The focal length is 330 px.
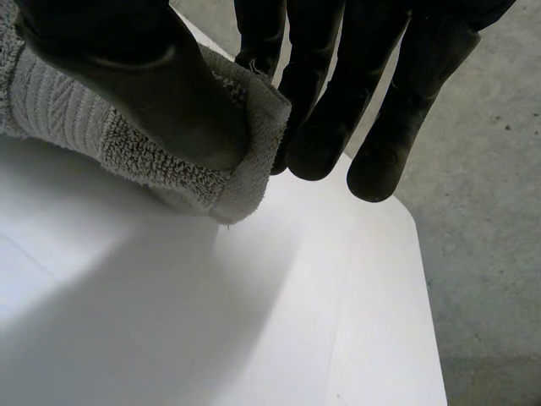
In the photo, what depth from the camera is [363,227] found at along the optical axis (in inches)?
17.62

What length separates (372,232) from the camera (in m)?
0.46

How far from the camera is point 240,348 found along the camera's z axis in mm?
204

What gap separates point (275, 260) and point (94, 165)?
0.16 meters

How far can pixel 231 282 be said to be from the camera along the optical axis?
0.24m

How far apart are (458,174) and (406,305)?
34.0 cm

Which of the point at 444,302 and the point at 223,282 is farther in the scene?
the point at 444,302

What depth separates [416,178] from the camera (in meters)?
0.63

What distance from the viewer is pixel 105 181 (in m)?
0.22

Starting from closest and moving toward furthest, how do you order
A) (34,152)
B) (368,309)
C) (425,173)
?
(34,152) → (368,309) → (425,173)

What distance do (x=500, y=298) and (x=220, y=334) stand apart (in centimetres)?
69.3

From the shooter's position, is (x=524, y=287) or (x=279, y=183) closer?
(x=279, y=183)

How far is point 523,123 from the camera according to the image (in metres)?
0.54

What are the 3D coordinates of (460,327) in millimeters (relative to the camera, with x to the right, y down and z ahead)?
(421, 279, 721)

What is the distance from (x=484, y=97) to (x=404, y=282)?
0.35 metres

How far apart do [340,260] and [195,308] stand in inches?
7.58

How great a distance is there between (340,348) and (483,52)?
52.1 centimetres

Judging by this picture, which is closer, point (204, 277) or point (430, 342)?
point (204, 277)

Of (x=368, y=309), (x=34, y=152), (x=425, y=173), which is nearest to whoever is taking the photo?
(x=34, y=152)

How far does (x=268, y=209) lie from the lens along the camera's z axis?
1.097ft

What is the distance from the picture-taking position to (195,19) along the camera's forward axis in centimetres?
63.6

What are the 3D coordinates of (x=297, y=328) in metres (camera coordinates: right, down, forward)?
(0.022, 0.094, 0.244)

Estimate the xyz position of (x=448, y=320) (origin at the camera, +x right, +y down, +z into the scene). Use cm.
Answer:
(39.6, 26.2, 72.3)
